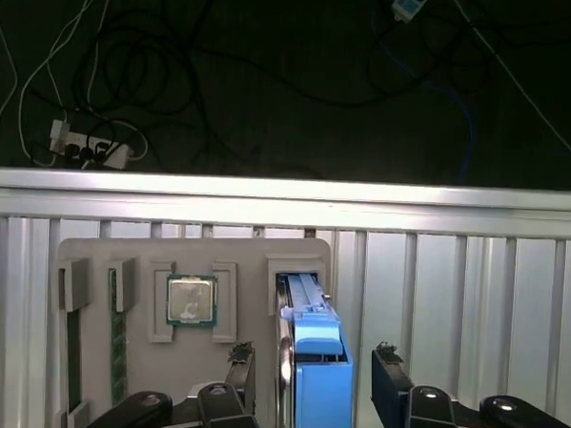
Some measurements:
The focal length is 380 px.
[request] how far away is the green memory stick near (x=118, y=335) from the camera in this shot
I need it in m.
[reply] 0.268 m
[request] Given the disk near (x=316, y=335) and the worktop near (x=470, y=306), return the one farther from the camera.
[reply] the worktop
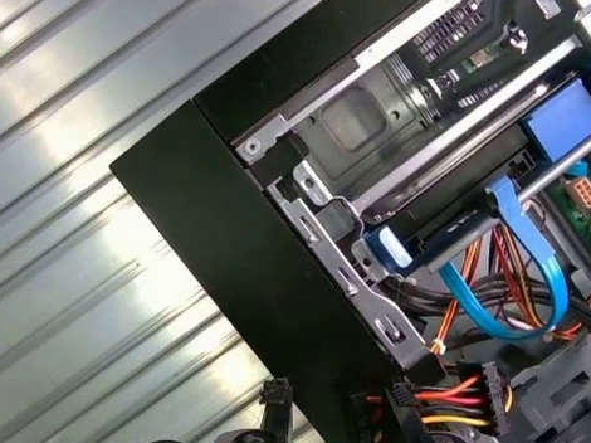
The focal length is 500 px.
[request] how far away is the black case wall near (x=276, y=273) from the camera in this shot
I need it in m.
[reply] 0.169 m
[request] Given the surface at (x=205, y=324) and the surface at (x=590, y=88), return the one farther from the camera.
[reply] the surface at (x=205, y=324)
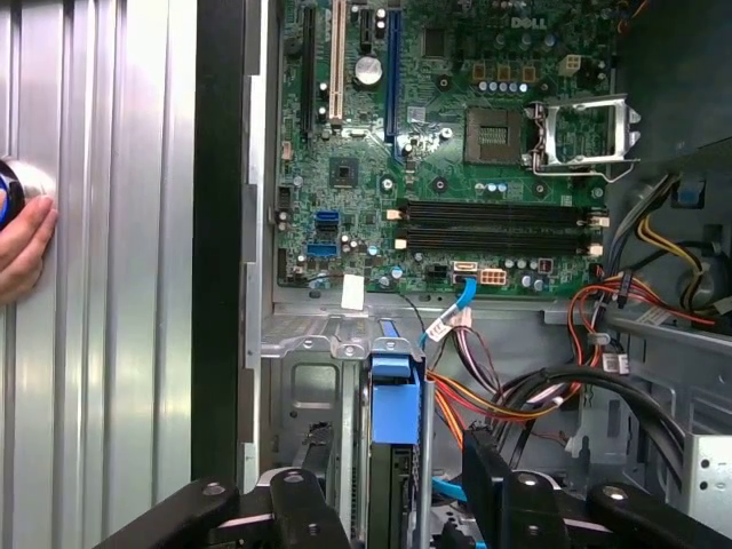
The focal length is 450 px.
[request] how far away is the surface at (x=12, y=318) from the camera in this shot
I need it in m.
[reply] 0.353 m
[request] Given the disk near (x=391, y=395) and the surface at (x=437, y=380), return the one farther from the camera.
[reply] the surface at (x=437, y=380)
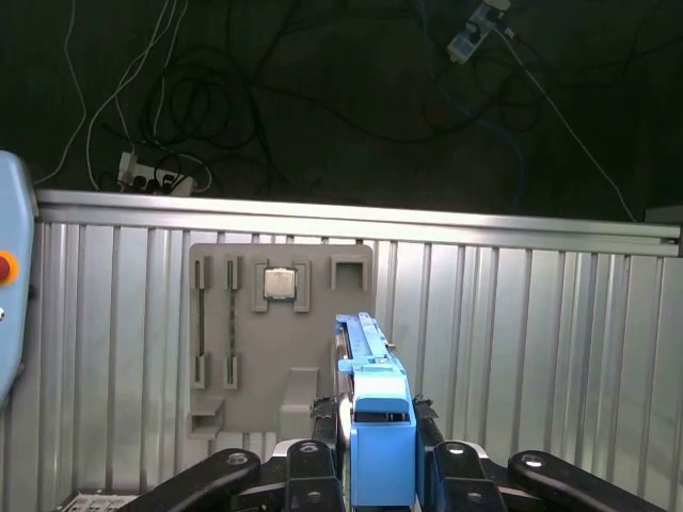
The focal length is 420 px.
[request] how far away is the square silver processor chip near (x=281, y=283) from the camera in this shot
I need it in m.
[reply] 0.465 m
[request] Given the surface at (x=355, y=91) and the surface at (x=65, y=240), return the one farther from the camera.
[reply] the surface at (x=355, y=91)
